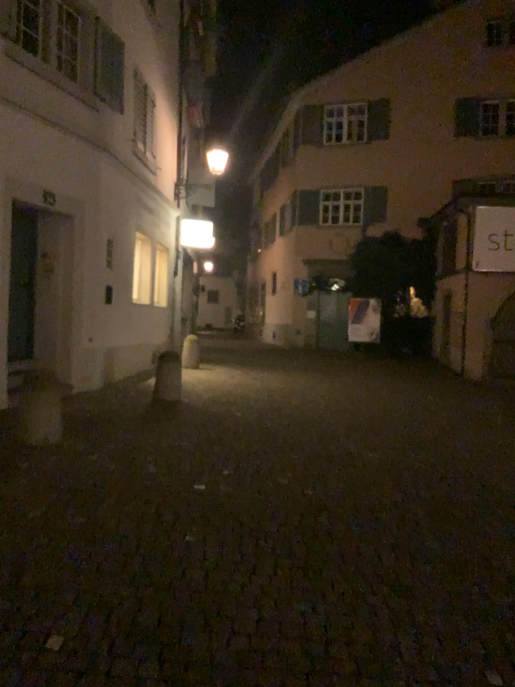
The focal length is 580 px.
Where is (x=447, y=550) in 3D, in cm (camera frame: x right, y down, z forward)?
(120, 134, 362)

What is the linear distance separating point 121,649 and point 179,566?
756mm

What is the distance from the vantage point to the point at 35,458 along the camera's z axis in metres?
4.68

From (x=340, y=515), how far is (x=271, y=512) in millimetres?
499

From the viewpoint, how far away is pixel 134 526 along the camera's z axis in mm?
3586

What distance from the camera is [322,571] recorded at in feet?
10.5

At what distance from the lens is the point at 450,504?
443 centimetres

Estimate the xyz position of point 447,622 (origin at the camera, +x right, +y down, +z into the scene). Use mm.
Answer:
(924, 1382, 2787)

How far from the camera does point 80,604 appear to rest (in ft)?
8.81

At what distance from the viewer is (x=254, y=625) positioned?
2633mm

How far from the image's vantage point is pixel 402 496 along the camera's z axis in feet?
14.9

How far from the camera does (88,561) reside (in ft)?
10.2

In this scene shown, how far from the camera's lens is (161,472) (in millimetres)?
4633

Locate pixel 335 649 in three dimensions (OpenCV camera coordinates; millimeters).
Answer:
(341, 1354, 2496)
